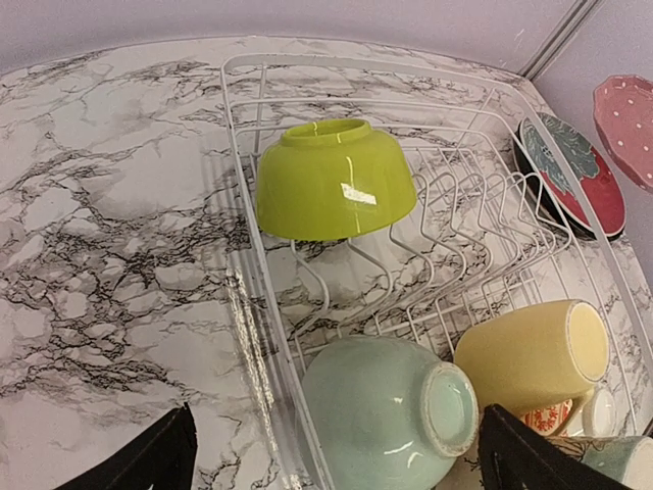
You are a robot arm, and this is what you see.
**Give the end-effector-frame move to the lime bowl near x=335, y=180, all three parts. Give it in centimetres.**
left by 0.0; up by 4.5; forward by 12.4

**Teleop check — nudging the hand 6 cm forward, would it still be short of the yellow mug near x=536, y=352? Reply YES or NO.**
YES

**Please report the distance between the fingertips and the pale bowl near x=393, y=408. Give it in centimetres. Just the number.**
7.1

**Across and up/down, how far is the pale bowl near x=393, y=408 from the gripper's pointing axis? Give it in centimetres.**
right by 2.8; down by 4.6

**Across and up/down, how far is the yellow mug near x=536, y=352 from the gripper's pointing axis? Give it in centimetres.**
right by 12.4; down by 4.5

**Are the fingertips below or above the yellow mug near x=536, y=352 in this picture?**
below

